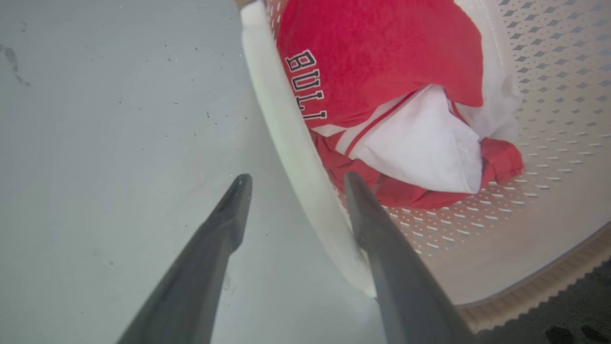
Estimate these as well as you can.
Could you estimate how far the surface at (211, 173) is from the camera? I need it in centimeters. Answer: I'd say 24.1 cm.
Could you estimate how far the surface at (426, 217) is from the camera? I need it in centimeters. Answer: I'd say 19.6 cm.
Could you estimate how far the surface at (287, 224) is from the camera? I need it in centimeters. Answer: I'd say 26.0 cm.
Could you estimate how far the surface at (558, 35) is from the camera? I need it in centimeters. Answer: I'd say 21.9 cm.
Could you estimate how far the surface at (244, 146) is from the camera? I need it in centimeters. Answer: I'd say 24.1 cm.
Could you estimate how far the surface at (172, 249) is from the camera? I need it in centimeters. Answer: I'd say 25.0 cm.
